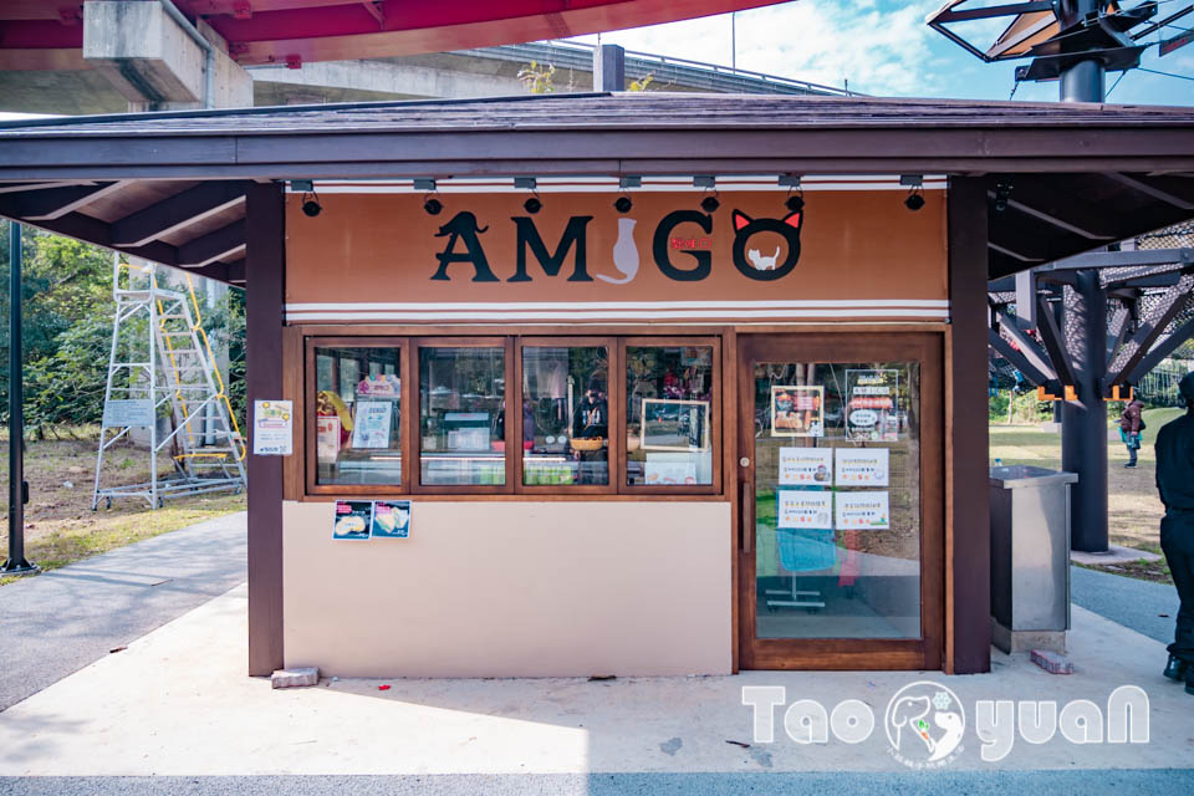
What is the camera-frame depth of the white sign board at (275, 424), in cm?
448.4
